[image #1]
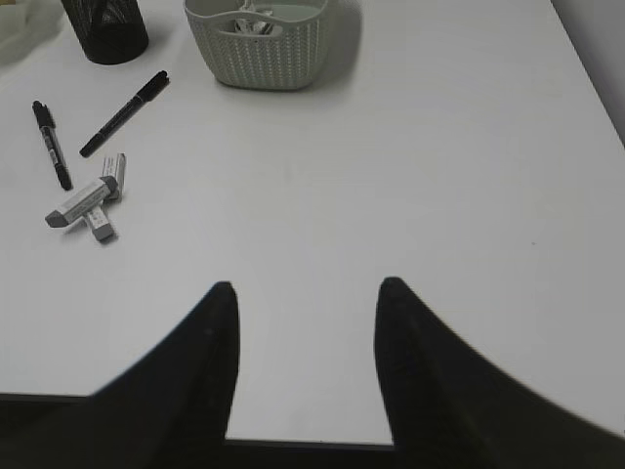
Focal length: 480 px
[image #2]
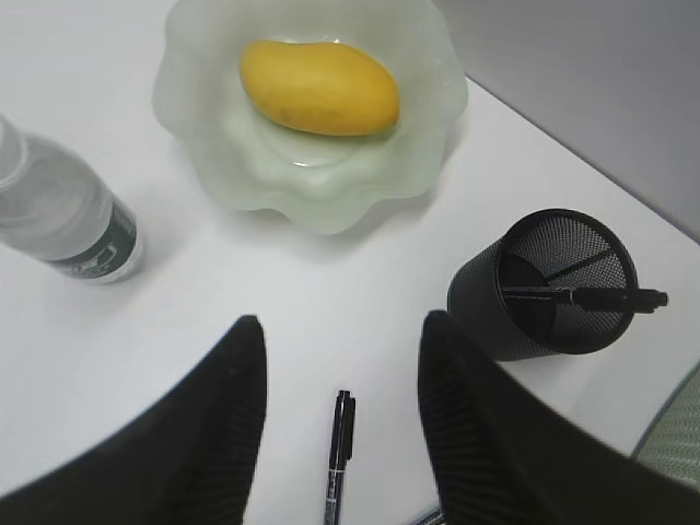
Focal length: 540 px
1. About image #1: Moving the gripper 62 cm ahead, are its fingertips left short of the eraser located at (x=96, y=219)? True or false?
False.
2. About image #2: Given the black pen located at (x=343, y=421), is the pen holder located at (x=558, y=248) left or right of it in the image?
Right.
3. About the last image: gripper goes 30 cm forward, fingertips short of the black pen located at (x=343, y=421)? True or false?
False.
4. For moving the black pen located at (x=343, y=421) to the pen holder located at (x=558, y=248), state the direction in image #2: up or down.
Up.
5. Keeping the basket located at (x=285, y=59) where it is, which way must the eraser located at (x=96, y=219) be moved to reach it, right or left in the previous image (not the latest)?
Right.
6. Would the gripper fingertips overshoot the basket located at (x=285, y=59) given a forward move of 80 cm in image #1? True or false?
True.
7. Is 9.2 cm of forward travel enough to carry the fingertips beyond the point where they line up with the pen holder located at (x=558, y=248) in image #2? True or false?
False.
